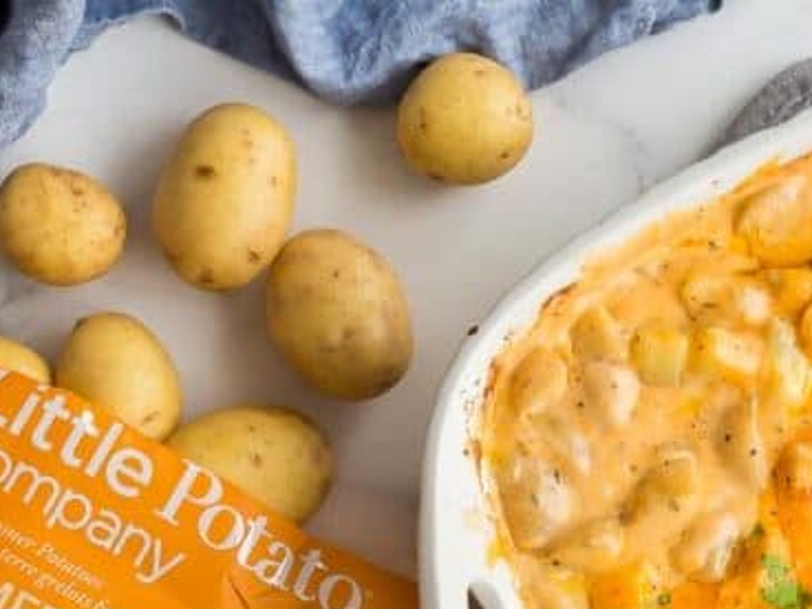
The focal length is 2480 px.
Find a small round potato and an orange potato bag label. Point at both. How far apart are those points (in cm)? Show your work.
Small round potato: pixel (226, 197), depth ~ 68.8 cm
Orange potato bag label: pixel (100, 585), depth ~ 68.0 cm
Gap across the image ~ 11.3 cm
Depth gap = 68.8 - 68.0 = 0.8 cm
Distance = sqrt(gap across the image**2 + depth gap**2) = sqrt(11.3**2 + 0.8**2) = 11.3 cm
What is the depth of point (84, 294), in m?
0.72
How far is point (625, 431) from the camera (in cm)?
65.7
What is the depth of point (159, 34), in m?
0.72
